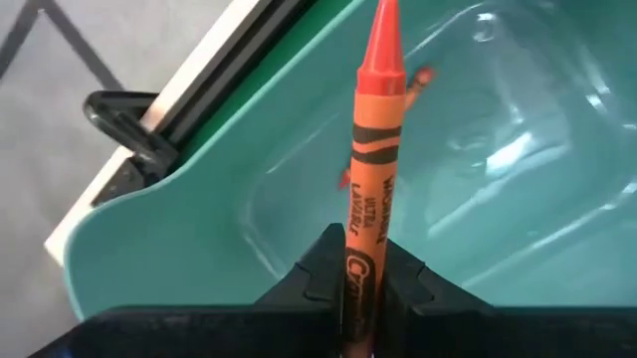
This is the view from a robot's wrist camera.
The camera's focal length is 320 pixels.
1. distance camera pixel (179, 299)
0.180 m
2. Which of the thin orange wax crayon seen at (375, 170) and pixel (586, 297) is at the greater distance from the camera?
Pixel (586, 297)
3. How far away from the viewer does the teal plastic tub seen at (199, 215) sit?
0.200 m
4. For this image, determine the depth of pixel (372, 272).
0.073 m
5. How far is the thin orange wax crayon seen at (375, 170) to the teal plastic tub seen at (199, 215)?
0.162 m
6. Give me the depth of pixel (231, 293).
0.208 m
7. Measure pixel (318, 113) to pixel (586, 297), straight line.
0.208 m
